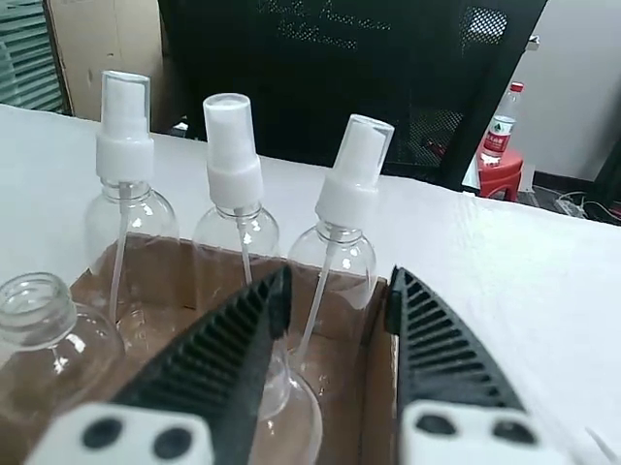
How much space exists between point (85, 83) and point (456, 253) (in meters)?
0.902

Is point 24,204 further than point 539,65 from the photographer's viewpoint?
No

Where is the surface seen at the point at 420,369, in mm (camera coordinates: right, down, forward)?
(21, 29, 92)

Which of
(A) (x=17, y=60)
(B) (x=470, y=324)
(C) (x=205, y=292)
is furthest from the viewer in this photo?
(A) (x=17, y=60)

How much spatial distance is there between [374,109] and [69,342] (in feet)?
1.567

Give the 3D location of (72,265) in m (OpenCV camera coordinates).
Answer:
(-0.175, 0.024, 0.311)

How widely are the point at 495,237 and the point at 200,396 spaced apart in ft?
1.265

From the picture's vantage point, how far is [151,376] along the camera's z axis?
90 millimetres

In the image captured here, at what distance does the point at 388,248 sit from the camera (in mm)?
387

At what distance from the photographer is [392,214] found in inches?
17.12

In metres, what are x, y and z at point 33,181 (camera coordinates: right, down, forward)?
(-0.254, -0.045, 0.389)

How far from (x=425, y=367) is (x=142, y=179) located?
0.450 ft

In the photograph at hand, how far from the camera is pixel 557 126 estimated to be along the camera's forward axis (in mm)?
1658

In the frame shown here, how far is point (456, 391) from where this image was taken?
0.279 feet

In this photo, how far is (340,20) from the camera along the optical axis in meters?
0.478

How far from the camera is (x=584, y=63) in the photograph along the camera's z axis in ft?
5.015

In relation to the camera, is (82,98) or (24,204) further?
(82,98)

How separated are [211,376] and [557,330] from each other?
30.7 centimetres

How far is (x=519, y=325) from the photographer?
32.3cm

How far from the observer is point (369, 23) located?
1.545ft

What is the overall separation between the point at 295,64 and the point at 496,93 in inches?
9.19

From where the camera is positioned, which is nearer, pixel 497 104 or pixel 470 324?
pixel 470 324

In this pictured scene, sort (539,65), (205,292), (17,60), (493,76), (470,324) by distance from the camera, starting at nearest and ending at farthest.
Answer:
(205,292), (470,324), (493,76), (17,60), (539,65)
